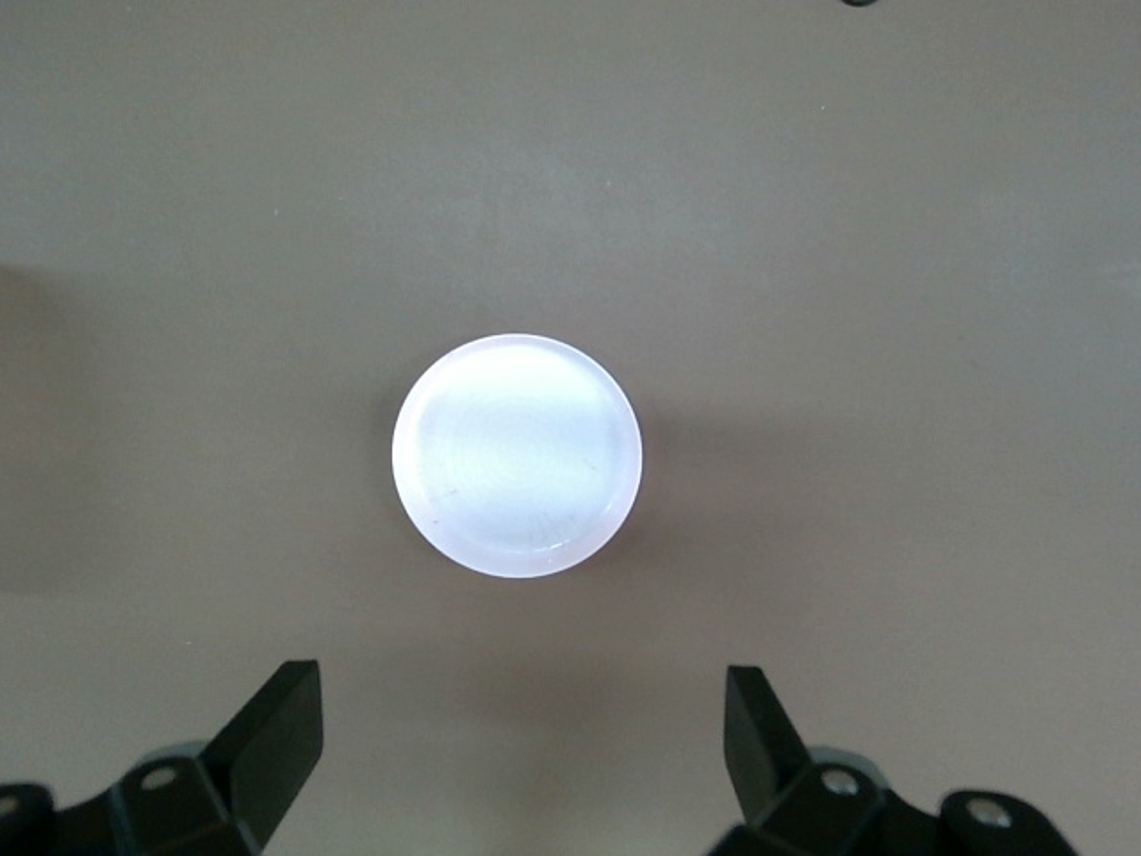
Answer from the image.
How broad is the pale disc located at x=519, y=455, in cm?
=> 18.4 cm or so.
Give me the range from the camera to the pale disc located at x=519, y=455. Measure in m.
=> Somewhere near 0.526 m.
